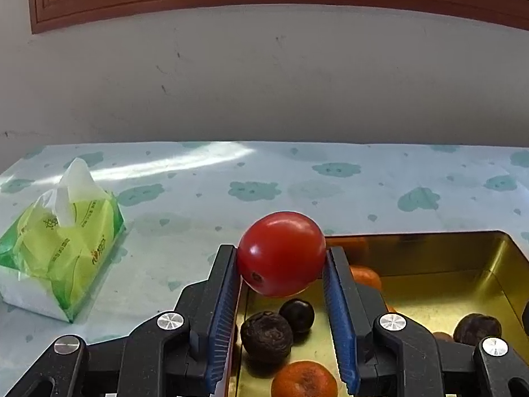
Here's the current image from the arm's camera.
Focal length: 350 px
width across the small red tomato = 3 cm
